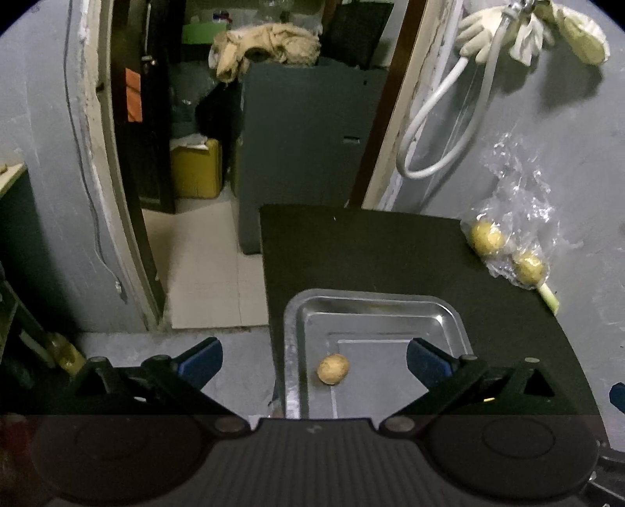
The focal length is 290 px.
### Could you work out how the shallow rectangular steel tray at (375, 302) must move to reach the small brownish-yellow oval fruit at (333, 369), in terms of the camera's left/right, up/down and forward/back? I need it in cm. Count right and up and forward as positive. Return JSON.
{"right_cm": -5.0, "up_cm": -4.9, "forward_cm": -7.4}

### Is the width of the small brownish-yellow oval fruit at (333, 369) over 1.7 centimeters? Return JSON.
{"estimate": true}

